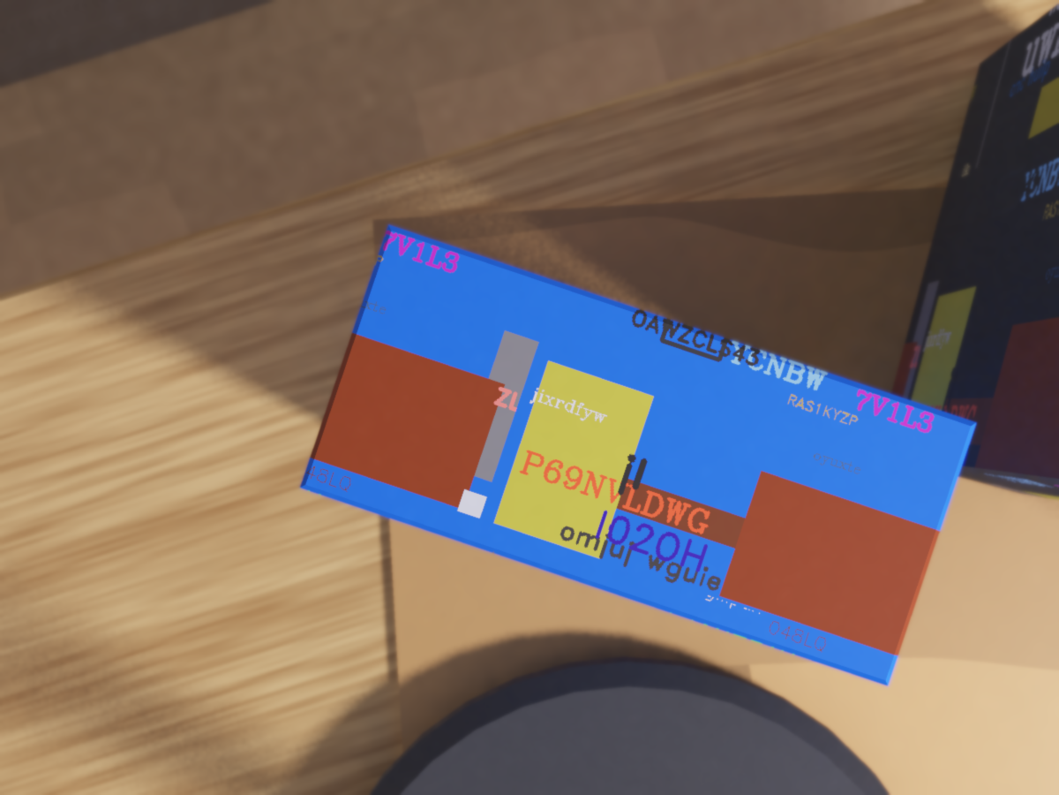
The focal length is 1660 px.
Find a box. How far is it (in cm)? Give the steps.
Pixel: (638, 455)
Edges: (344, 356), (931, 554)
Size in the image = √((931 − 344)² + (554 − 356)²) = 619 px
Actual size ≈ 9.0 cm
Depth = focal length × actual size / size in the image = 1660 × 9.0 / 619 = 24.1 cm
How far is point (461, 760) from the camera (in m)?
0.385
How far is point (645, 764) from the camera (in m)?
0.385
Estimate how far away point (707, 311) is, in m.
0.404
